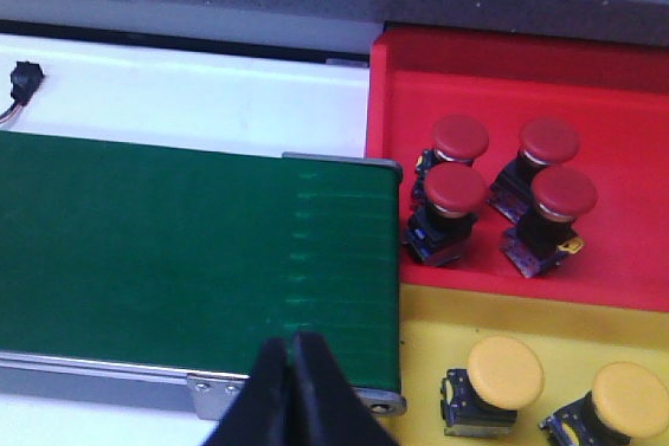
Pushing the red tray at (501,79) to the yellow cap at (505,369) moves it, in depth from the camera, closer
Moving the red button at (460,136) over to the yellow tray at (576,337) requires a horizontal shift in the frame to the right.
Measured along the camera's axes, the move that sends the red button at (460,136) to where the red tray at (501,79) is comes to 7.7 cm to the right, 7.1 cm up and 13.8 cm forward.
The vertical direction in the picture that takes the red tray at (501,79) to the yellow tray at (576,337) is down.
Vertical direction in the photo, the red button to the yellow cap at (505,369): down.
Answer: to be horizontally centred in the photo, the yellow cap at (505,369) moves left.
